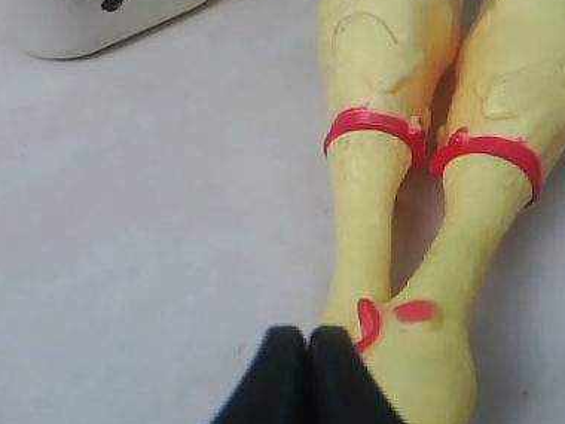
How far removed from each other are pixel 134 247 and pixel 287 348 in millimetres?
282

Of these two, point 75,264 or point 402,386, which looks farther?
point 75,264

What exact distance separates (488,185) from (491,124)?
0.096 feet

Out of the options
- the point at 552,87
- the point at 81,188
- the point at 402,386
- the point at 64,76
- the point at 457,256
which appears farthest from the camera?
the point at 64,76

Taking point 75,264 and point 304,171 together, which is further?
point 304,171

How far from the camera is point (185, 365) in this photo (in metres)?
0.340

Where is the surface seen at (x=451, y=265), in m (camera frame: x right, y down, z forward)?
(0.070, 0.022, 0.303)

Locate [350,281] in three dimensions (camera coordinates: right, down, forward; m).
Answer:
(0.029, 0.030, 0.317)

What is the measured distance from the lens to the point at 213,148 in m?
0.415

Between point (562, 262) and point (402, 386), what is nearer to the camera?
point (402, 386)

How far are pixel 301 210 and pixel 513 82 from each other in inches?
4.96

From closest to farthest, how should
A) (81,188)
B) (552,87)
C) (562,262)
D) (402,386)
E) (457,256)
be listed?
1. (402,386)
2. (457,256)
3. (552,87)
4. (562,262)
5. (81,188)

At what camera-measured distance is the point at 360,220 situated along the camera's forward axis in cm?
32.8

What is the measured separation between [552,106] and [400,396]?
0.151 meters

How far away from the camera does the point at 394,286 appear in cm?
35.9

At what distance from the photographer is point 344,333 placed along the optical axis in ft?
0.364

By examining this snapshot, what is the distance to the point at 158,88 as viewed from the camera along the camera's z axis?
443 mm

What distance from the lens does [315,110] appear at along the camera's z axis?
42.9 cm

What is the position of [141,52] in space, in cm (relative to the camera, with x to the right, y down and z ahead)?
(-8.9, -10.1, 46.1)

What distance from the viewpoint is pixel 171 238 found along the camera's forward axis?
1.247 feet

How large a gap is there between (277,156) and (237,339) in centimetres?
11.2

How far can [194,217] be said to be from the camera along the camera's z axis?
1.269 feet

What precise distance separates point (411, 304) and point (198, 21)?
26.8cm
